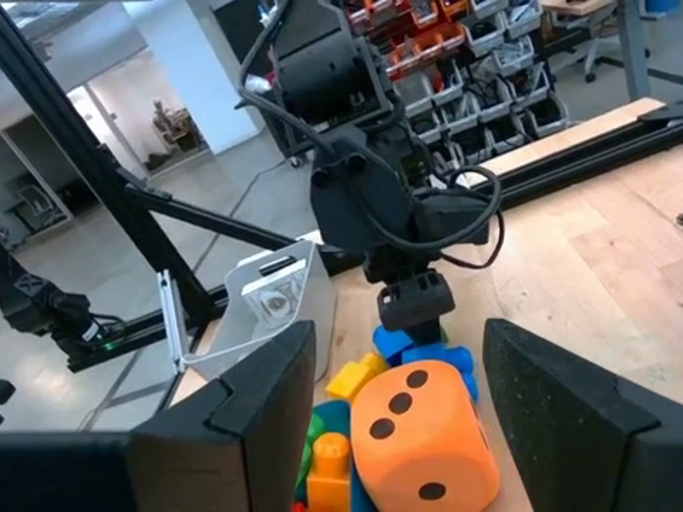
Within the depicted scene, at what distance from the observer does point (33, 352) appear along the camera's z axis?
3.50 m

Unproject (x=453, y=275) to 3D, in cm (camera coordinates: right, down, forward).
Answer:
(13.2, 2.3, 53.9)

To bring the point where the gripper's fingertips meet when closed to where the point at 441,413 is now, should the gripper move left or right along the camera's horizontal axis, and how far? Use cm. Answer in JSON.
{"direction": "right", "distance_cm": 4.9}

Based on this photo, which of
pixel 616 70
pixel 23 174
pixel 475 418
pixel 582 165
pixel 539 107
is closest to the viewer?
pixel 475 418

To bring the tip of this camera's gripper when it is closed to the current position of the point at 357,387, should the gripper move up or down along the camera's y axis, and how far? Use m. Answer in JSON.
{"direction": "down", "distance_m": 0.097}

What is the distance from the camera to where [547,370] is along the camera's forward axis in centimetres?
7.5

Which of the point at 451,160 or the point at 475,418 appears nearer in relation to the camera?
the point at 475,418

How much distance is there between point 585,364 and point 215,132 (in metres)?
5.70

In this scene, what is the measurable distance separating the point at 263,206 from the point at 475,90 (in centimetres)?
224.8

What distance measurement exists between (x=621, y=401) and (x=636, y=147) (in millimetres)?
613

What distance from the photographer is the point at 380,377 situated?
0.33 m

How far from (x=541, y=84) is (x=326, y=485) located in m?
2.12

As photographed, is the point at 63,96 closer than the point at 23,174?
Yes

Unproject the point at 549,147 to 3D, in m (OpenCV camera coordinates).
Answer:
(0.316, -0.165, 0.685)

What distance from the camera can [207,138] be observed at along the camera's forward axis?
537.8 centimetres

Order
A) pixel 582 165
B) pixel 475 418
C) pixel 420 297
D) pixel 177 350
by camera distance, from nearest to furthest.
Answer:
pixel 475 418 < pixel 420 297 < pixel 582 165 < pixel 177 350

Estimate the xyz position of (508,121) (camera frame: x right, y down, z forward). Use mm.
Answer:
(772, -620, 2092)

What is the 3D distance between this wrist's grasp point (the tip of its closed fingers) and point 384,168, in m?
0.20

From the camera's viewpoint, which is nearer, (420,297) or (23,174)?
(420,297)

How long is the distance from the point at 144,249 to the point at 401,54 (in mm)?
1721

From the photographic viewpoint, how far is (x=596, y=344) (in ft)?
1.20

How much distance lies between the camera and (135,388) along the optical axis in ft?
7.82

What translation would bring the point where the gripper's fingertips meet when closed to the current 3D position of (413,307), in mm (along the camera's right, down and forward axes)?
(39, 19, 227)

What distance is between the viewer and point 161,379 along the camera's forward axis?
2360 mm

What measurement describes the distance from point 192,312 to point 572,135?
2.090ft

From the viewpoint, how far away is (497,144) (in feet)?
6.93

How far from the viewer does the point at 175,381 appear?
2.030 feet
